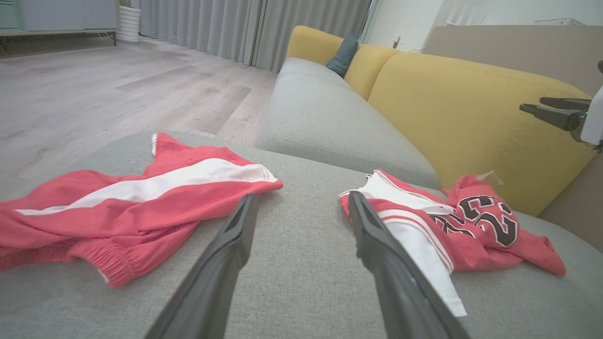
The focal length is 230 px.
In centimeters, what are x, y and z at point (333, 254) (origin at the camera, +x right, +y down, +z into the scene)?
(3.4, 8.1, 24.7)

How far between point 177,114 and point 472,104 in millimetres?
1392

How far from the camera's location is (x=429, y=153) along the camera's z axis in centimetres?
81.8

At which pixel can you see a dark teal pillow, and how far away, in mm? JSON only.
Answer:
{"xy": [344, 54], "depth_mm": 2183}

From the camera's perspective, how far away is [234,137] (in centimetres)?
126.7

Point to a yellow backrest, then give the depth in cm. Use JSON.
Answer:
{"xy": [462, 103], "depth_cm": 73.3}

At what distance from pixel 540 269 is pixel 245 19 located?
3783 mm

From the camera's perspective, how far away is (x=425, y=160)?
738mm

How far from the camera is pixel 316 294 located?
20.6cm

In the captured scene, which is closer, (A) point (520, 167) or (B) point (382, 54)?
(A) point (520, 167)

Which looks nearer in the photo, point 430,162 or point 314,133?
point 314,133

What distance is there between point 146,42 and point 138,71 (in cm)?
154.6

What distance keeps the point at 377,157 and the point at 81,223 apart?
0.62 metres

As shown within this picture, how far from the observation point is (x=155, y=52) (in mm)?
2447

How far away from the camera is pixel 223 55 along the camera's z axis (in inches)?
130.29

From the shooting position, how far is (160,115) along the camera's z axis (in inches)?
48.98

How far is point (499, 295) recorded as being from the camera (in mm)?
258

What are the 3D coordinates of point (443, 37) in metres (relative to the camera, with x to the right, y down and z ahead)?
(0.908, -0.913, 1.433)

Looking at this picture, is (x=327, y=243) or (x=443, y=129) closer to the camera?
(x=327, y=243)
